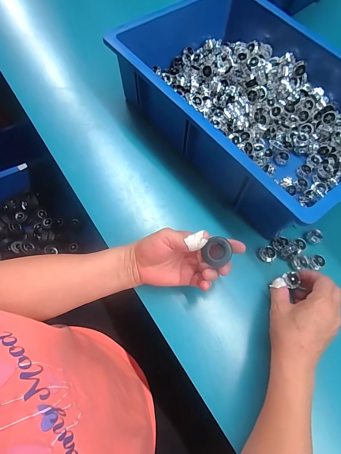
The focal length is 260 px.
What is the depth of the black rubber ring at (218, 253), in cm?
32.4
